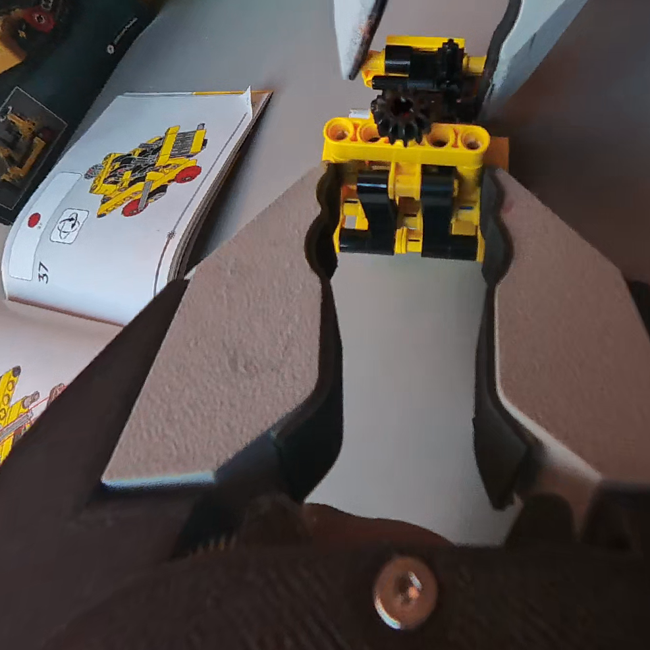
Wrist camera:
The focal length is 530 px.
> Which sits closer to the camera, the spot at pixel <622, 433> or the spot at pixel <124, 217>, in this frame?
spot at pixel <622, 433>
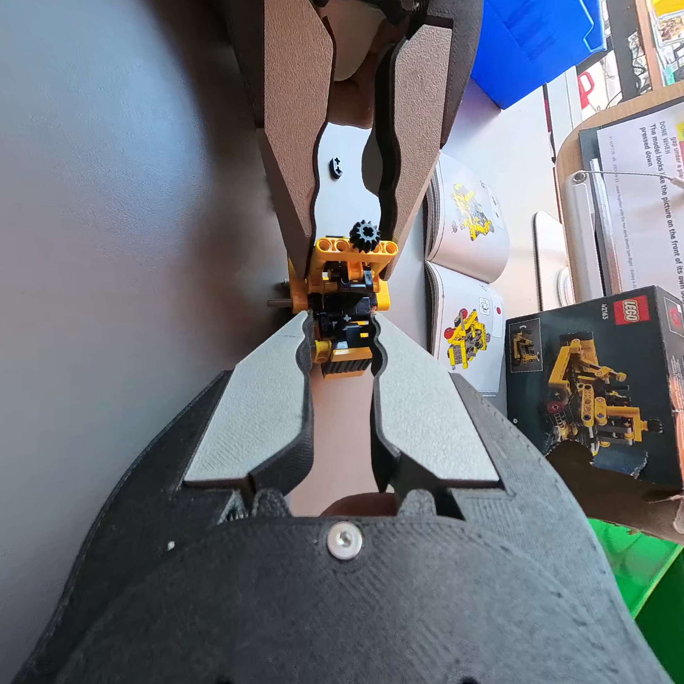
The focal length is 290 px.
> Which sits closer to the camera, the model located at <349, 295> or the blue bin located at <531, 42>, in this frame?
model
